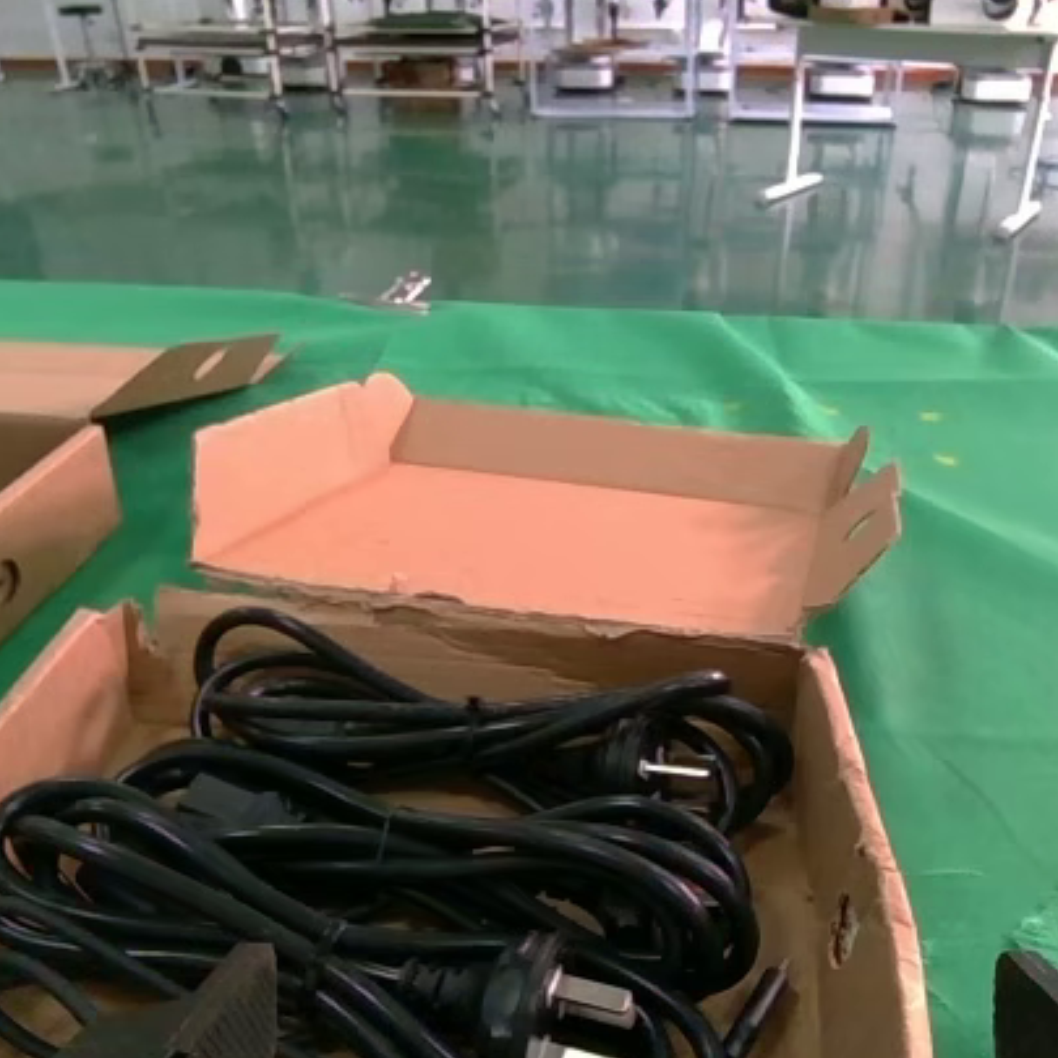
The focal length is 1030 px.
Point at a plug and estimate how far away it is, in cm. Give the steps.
Location: (508, 1001)
Edge pixels: (409, 999), (636, 1018)
Span in pixels = √((636 - 409)² + (1018 - 999)²) = 228 px
True span ≈ 5.4 cm
Depth = focal length · true span / span in pixels = 1030 · 5.4 / 228 = 24.4 cm
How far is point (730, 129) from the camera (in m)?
4.432
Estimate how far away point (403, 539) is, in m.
0.434
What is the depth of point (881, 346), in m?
0.660
